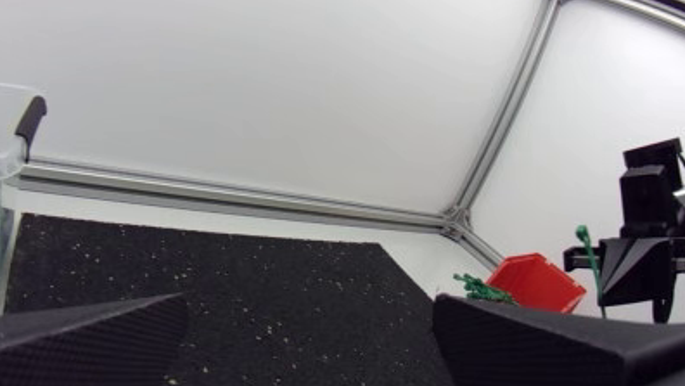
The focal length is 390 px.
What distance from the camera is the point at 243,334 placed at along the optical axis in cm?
38.2

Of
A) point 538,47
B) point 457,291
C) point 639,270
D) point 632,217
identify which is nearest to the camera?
point 639,270

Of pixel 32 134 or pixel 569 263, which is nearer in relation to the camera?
pixel 32 134

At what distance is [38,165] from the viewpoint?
0.429 m

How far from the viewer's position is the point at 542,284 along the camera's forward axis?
0.723m

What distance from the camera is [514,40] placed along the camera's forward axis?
0.874m

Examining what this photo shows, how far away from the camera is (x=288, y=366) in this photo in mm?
369

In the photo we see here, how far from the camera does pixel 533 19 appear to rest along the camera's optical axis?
0.878 metres

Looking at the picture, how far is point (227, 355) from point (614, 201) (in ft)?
2.714

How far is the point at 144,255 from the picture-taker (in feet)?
1.377

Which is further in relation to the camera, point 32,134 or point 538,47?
point 538,47

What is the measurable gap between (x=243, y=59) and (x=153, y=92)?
14.7 centimetres

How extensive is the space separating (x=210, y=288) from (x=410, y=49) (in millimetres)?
571

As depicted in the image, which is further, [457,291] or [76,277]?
[457,291]

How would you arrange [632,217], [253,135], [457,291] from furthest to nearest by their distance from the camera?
[457,291] > [253,135] > [632,217]

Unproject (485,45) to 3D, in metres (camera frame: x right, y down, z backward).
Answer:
(0.338, -0.341, -0.830)

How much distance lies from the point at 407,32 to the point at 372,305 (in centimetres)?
50.0

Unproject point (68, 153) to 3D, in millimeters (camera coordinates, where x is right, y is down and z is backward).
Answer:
(-407, -62, -481)

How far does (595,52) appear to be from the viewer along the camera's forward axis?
771 millimetres

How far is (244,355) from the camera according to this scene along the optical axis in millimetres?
355

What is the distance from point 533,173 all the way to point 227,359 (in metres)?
0.834

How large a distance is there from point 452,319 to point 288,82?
585mm

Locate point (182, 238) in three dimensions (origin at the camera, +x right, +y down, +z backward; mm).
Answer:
(-212, 60, -490)
